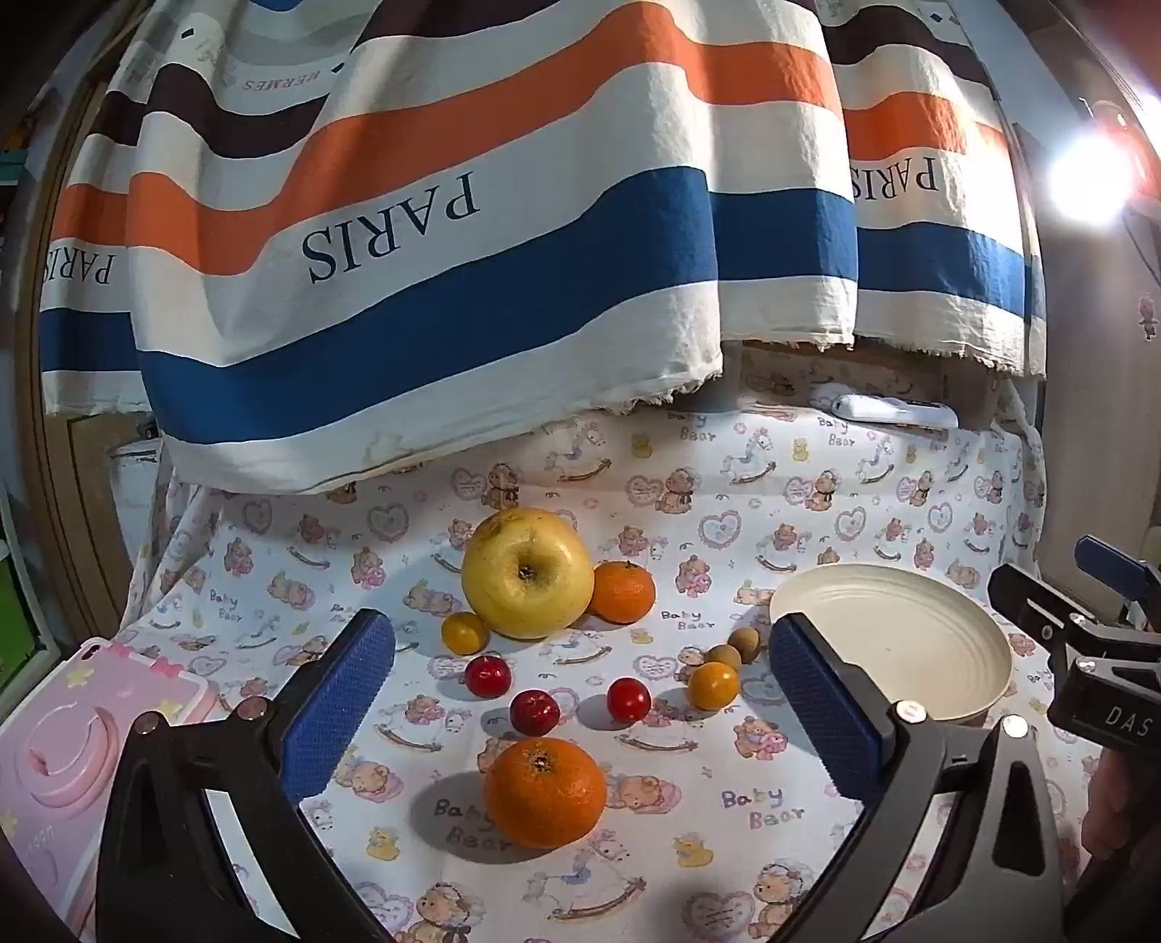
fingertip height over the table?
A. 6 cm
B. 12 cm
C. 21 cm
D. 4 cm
B
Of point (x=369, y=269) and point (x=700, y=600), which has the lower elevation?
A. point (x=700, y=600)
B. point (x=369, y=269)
A
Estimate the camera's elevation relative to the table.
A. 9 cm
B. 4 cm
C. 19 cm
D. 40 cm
C
